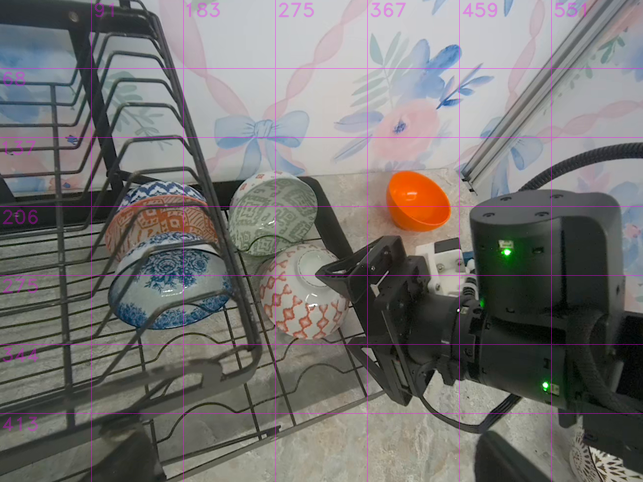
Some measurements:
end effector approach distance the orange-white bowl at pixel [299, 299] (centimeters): 24.9
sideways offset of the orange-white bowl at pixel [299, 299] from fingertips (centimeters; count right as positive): -1.3
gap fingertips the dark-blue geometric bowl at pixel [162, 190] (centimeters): 29.5
